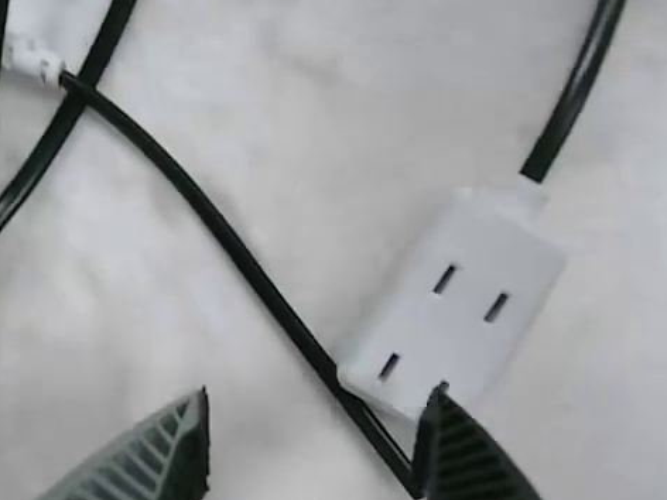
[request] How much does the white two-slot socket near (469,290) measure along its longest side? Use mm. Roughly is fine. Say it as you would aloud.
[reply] Sixty-two millimetres.
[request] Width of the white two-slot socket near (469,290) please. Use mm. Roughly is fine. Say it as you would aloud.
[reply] Thirty-two millimetres.
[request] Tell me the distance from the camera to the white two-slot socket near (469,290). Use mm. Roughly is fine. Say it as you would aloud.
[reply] One hundred fifty-one millimetres.
